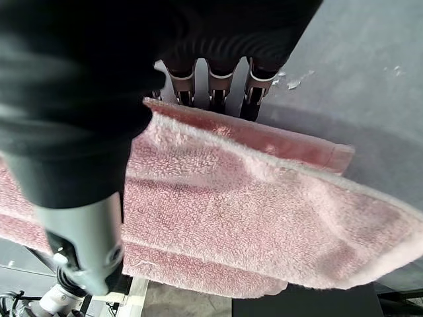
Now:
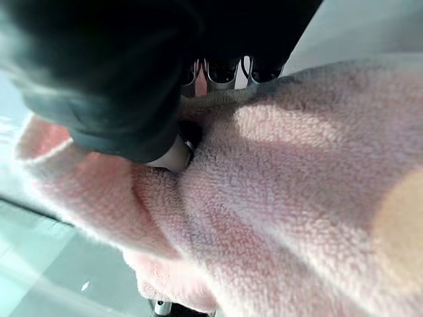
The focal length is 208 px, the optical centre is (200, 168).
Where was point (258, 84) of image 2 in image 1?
moved
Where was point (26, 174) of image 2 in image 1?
out of view
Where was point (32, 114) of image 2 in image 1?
out of view
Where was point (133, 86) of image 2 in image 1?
on the gripper
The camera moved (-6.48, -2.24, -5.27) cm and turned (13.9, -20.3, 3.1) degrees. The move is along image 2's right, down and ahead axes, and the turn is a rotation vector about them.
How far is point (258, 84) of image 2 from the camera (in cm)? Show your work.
In image 1: it moved, so can't triangulate
Estimated depth ≈ 10.2 cm
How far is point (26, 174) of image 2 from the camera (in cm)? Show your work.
In image 1: out of view, so can't triangulate
Estimated depth ≈ 8.1 cm
